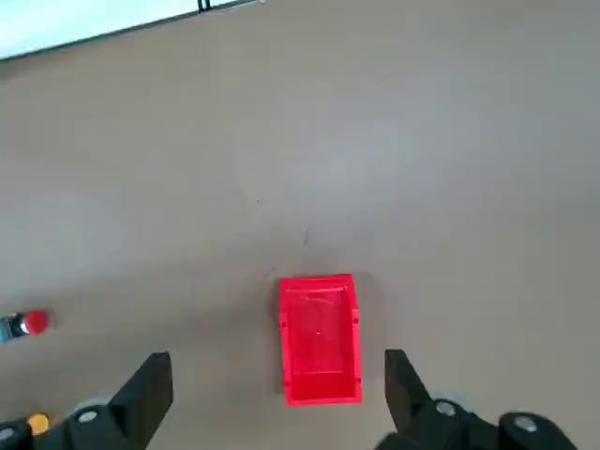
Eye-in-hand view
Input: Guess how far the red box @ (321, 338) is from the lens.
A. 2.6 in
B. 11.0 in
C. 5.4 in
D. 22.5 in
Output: D. 22.5 in
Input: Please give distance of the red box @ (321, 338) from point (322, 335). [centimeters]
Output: 0.6 cm
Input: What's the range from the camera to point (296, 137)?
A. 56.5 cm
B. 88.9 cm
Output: A. 56.5 cm
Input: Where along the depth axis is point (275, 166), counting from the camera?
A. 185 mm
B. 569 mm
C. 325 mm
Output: B. 569 mm
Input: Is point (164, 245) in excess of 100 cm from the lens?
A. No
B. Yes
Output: A. No
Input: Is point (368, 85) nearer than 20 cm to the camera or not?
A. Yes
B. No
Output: B. No
